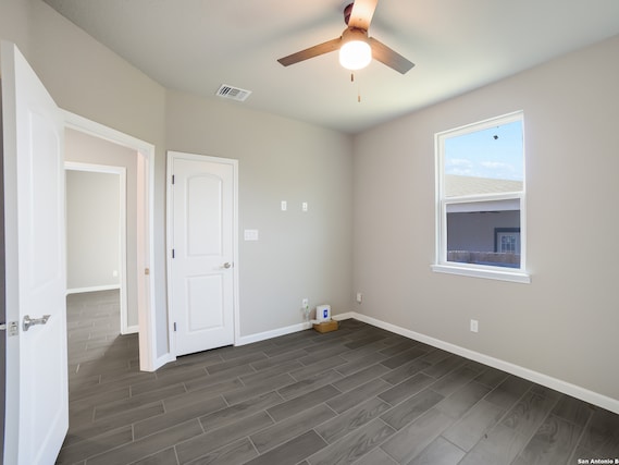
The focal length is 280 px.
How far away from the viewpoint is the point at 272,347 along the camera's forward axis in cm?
330

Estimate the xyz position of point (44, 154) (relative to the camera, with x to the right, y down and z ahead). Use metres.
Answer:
(-1.38, -0.41, 1.56)

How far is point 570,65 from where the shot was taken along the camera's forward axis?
217cm

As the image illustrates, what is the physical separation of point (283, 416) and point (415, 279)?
215 centimetres

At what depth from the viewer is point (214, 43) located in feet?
7.21

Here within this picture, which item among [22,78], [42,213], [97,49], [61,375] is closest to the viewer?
[22,78]

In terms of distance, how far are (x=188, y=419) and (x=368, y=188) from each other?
3.28 metres

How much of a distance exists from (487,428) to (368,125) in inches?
137

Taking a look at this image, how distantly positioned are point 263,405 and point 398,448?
3.39 feet

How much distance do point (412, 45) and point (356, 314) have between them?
3.44m

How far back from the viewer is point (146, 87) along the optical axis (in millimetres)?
2696

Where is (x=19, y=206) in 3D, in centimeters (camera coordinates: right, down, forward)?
(-122, -11, 126)

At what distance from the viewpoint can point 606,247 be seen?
2013 mm

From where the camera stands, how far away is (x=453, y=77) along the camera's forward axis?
2.56 meters

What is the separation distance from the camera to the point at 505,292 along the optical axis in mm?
2583

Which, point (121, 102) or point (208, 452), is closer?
point (208, 452)

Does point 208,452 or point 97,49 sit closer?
point 208,452

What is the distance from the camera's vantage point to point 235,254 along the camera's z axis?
3.37 m

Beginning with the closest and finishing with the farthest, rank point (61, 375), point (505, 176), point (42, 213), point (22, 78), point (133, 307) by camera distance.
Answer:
point (22, 78), point (42, 213), point (61, 375), point (505, 176), point (133, 307)

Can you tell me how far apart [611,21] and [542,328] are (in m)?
2.31

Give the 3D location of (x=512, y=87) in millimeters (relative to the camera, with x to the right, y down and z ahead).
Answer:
(1875, -1328, 2513)

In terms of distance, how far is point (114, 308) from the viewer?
502 cm

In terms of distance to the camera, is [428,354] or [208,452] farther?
[428,354]
